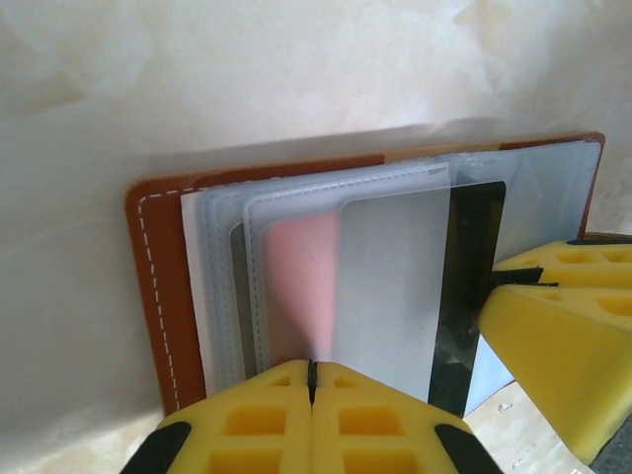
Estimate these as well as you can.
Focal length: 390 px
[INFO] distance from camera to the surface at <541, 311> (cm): 9
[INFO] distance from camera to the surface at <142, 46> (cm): 7
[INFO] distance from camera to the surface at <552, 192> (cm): 13
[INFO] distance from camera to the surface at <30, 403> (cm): 8
